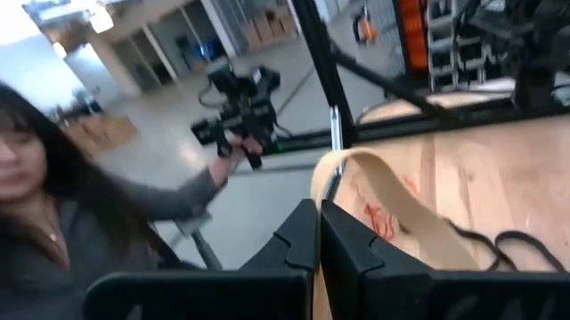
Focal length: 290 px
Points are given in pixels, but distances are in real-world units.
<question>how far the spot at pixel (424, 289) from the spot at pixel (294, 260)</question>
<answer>0.029 m</answer>
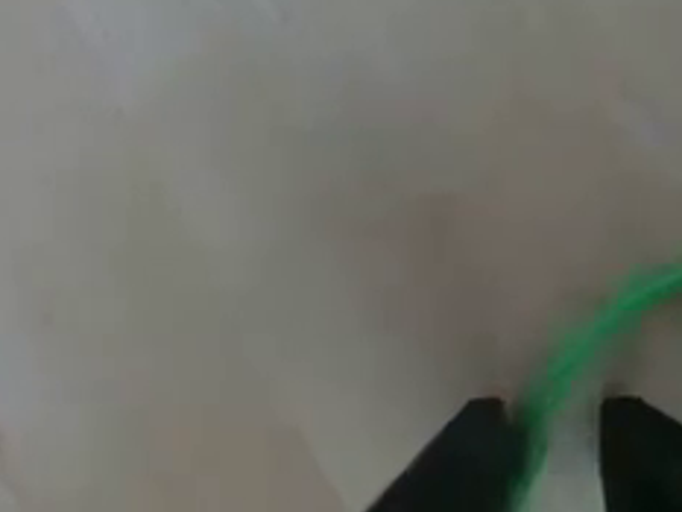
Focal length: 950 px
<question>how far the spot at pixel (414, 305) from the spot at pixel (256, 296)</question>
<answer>0.016 m</answer>
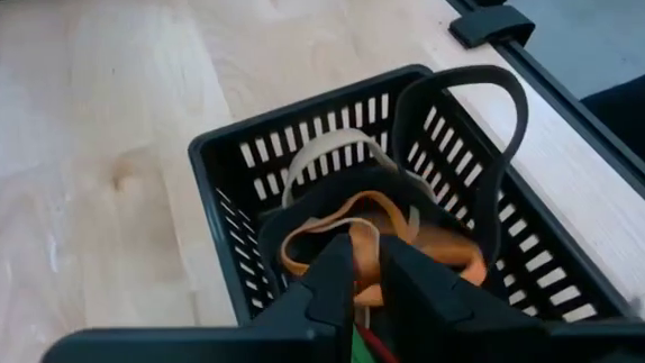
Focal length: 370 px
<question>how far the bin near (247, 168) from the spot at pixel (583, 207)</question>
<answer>0.169 m</answer>
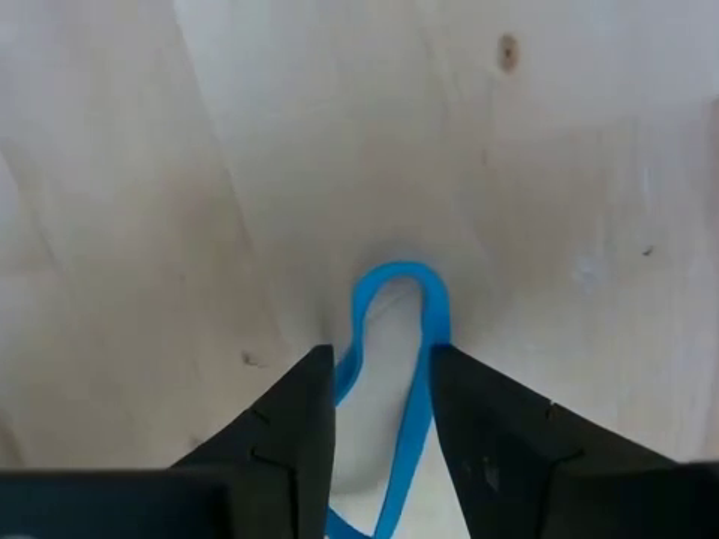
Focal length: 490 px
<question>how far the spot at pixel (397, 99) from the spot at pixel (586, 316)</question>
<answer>0.056 m</answer>
